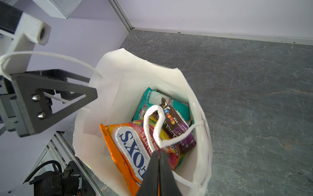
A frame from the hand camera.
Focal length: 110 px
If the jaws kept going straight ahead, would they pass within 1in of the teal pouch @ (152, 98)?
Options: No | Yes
No
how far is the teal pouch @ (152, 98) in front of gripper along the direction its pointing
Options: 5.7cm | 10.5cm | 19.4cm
19.4cm
